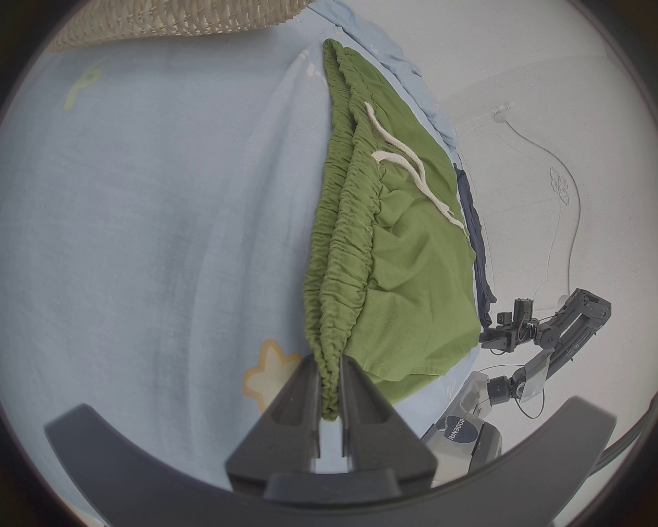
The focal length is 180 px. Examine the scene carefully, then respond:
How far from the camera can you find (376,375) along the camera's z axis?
10.1 centimetres

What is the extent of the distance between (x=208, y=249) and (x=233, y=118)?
0.07 m

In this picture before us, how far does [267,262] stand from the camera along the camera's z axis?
8.0 centimetres

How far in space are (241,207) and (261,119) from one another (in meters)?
0.06

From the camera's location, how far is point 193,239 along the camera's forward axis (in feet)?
0.20

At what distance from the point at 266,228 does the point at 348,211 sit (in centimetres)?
4.7

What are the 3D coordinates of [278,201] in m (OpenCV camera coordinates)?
(-0.026, -0.033, 0.088)

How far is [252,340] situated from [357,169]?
0.374 ft

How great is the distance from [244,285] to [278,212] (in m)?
0.04

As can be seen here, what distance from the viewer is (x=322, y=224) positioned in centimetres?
9.8

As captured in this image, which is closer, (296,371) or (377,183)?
(296,371)

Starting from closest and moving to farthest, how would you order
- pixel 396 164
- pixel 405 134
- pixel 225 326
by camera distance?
pixel 225 326 → pixel 396 164 → pixel 405 134

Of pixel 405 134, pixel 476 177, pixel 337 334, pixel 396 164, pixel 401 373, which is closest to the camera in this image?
pixel 337 334

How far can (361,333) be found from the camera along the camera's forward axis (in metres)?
0.10

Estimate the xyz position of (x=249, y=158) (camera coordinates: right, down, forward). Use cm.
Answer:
(-4.0, -5.4, 7.8)

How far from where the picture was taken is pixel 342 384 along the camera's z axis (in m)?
0.07

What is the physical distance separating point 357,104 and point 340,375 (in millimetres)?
200

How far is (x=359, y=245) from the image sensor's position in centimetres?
9.9

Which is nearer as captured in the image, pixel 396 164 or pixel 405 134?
pixel 396 164

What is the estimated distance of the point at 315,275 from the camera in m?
0.09

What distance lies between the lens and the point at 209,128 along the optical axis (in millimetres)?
66

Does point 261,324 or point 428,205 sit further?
point 428,205

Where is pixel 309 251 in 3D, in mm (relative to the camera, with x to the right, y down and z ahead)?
(-10, -7, 95)
